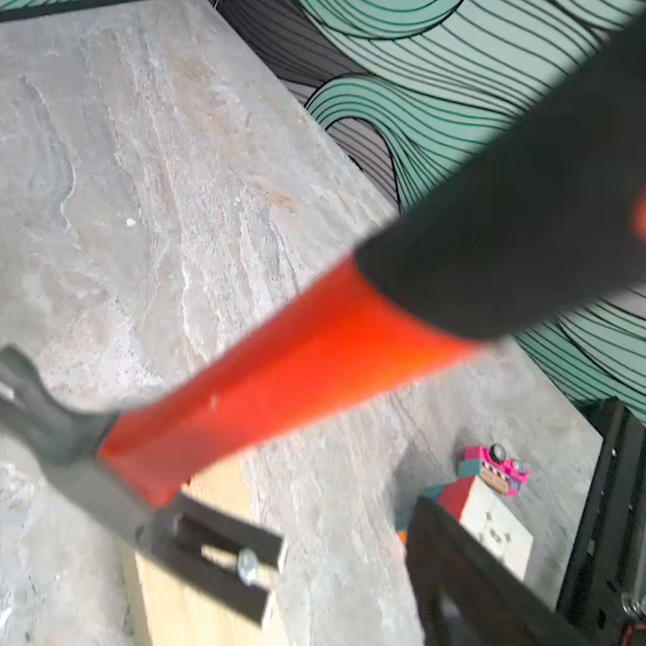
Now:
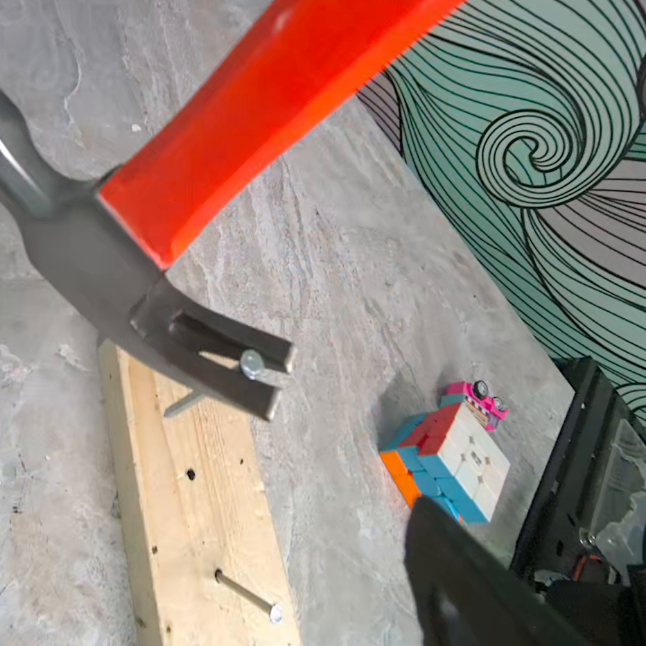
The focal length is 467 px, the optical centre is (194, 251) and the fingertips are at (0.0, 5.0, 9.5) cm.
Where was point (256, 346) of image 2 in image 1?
[250, 543]
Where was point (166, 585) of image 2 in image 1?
out of view
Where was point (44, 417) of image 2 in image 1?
[53, 534]
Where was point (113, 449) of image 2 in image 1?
[122, 563]
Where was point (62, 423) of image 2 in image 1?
[71, 537]
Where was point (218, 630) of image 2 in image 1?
out of view
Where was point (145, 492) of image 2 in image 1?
[153, 618]
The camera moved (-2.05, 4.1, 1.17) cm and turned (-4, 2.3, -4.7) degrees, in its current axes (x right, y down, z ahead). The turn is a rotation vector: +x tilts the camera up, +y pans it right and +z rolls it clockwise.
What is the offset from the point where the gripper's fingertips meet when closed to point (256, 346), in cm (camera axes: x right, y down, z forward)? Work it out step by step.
Match in image 1: (250, 543)
Lens distortion: small, but non-square pixels can throw off triangulation
Depth: about 12.8 cm
Right of the camera: about 1.7 cm
Down from the camera: about 2.4 cm
From the fingertips = (right, down, depth) - fingertips = (1.7, 2.4, 12.8) - (0.0, 5.0, 9.5) = (1.7, -2.6, 3.3) cm
Between the fingers? no
